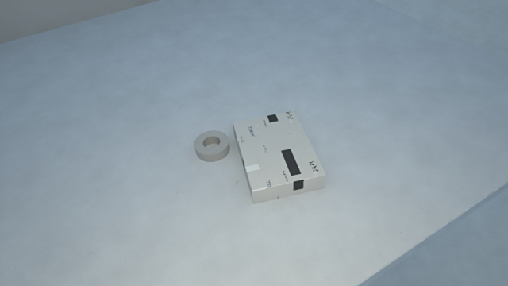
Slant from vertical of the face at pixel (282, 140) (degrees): 90
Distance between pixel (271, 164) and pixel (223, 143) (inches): 4
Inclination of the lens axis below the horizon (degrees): 44
